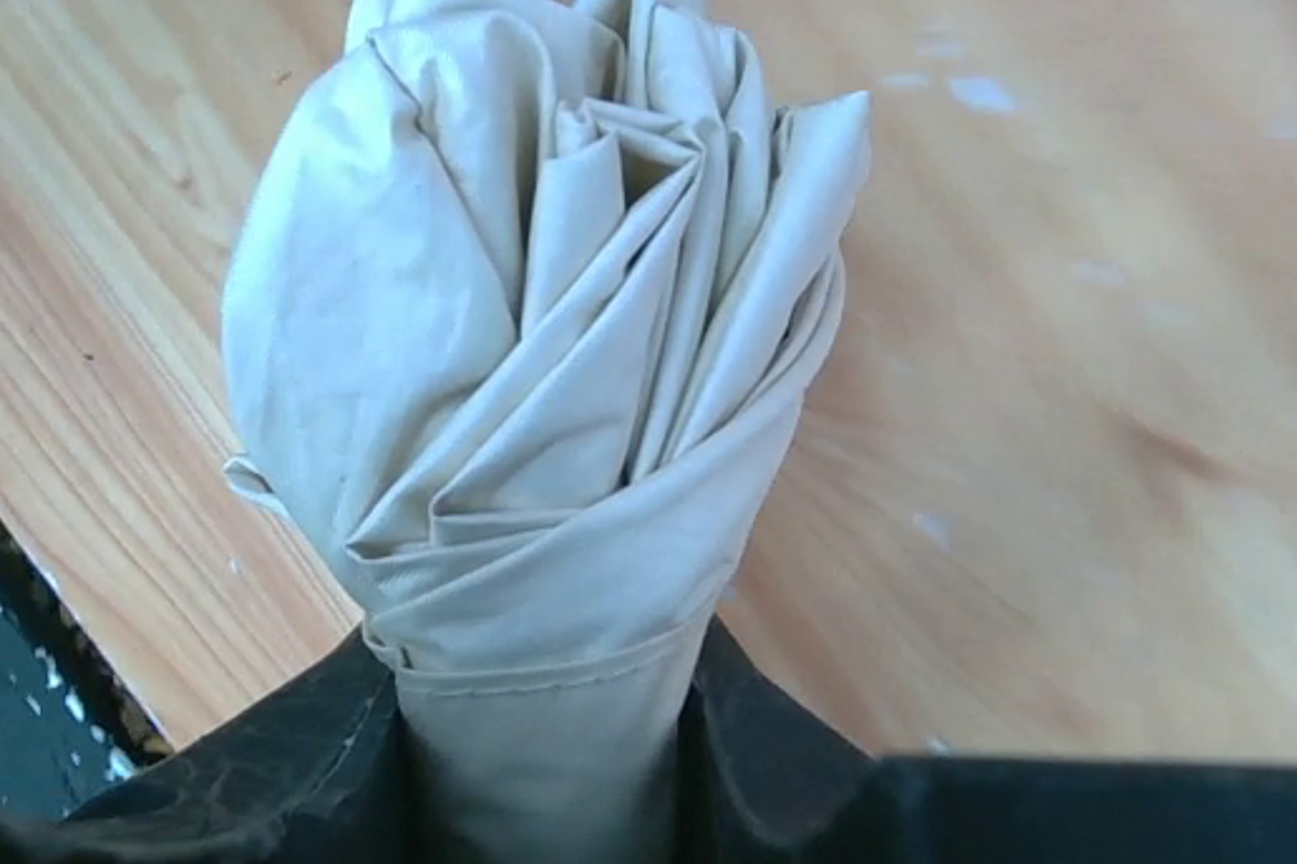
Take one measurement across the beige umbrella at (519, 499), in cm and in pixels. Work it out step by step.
Real span ≈ 4.6 cm
Opposite edges: (240, 434), (738, 551)
Apparent span = √((738 − 240)² + (551 − 434)²) = 512 px
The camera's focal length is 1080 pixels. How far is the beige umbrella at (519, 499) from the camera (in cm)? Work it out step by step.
Distance = focal length × real span ÷ apparent span = 1080 × 4.6 ÷ 512 = 9.7 cm
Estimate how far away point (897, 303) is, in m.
0.20
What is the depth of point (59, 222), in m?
0.22
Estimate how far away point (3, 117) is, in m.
0.22
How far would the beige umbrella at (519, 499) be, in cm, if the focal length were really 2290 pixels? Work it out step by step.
Distance = focal length × real span ÷ apparent span = 2290 × 4.6 ÷ 512 = 20.6 cm
